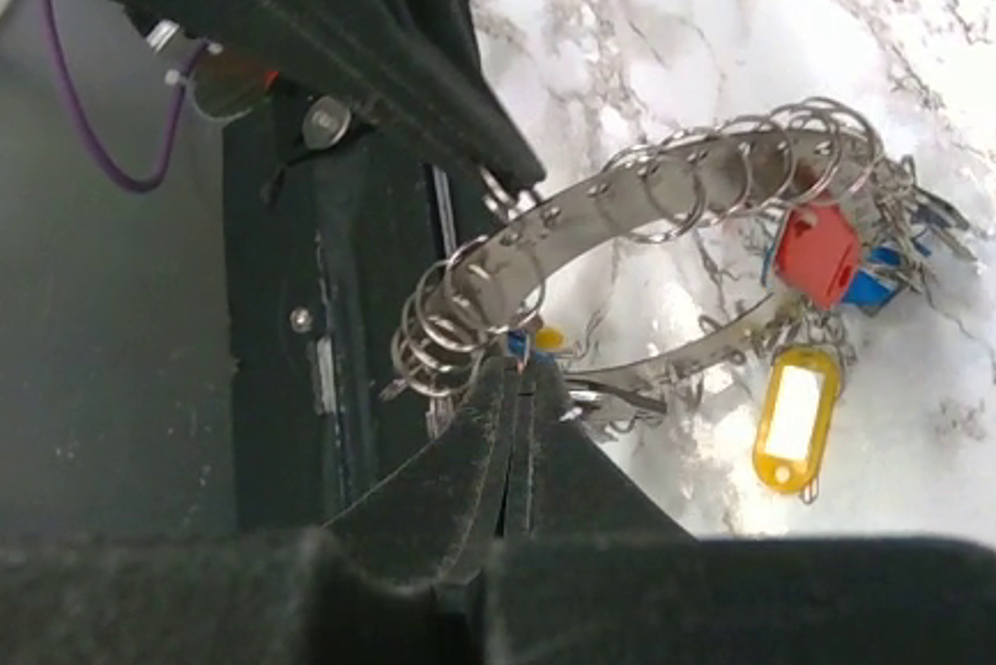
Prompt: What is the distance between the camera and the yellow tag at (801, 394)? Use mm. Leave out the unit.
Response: 304

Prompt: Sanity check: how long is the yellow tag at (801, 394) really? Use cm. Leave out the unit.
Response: 4.9

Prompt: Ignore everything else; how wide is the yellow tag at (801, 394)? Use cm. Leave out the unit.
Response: 2.2

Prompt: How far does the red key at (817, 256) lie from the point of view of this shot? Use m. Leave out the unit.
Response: 0.218

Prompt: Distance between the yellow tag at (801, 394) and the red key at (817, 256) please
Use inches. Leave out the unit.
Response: 3.9

